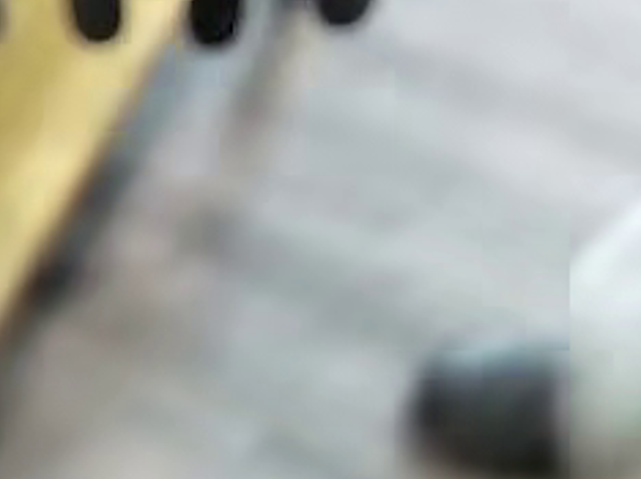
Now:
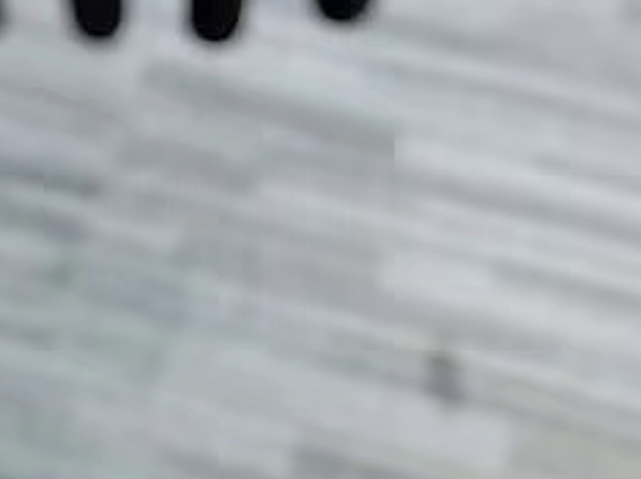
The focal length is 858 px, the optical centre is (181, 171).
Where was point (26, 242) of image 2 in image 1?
out of view
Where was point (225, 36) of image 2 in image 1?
on the gripper
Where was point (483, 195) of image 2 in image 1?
out of view
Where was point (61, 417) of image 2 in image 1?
out of view
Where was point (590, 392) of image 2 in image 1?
out of view
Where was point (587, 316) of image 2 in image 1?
out of view
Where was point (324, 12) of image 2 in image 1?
on the gripper
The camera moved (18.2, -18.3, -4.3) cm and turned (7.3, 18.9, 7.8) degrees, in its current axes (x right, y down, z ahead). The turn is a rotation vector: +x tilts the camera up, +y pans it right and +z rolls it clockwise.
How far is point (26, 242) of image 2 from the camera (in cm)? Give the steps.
Same point in image 1: out of view, so can't triangulate
Depth by eye ≈ 63.8 cm
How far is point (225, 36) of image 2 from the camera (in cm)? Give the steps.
Same point in image 1: it moves with the camera, so can't triangulate
Depth by eye ≈ 17.8 cm
